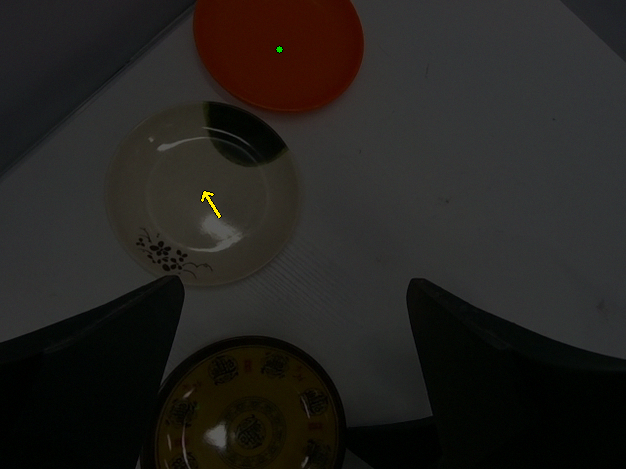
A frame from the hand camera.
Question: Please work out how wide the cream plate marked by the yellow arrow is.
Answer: approx. 6.0 inches

